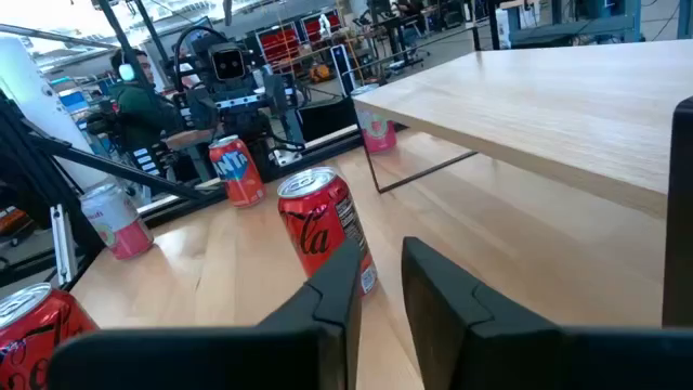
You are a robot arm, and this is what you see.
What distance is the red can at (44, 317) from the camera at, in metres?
That's 0.257 m.

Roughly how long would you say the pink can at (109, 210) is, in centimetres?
About 12.4 cm, I think.

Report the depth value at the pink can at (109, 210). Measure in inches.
21.8 in from the camera.

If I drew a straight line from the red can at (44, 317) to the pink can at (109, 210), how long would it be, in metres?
Estimated: 0.340 m.

